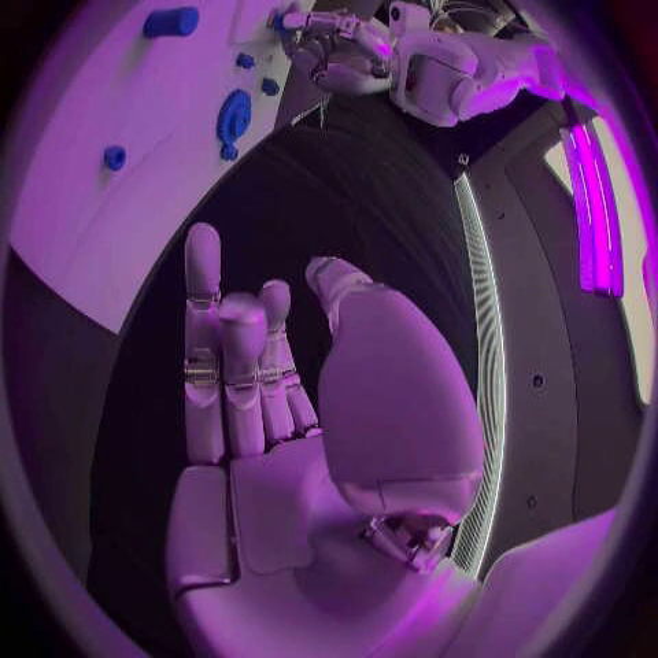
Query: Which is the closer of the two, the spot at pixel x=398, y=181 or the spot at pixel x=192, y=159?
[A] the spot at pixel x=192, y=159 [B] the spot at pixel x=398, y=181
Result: A
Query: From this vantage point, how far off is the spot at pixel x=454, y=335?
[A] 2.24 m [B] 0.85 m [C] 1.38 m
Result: C
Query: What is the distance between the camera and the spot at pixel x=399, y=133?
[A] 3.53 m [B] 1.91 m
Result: B
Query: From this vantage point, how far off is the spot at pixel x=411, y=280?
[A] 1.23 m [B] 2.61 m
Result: A
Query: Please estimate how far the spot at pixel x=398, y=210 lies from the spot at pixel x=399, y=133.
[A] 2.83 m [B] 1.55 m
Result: B
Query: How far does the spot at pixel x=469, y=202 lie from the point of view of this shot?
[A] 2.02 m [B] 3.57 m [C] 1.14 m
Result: A
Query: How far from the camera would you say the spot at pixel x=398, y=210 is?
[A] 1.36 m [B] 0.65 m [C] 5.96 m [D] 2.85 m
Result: A
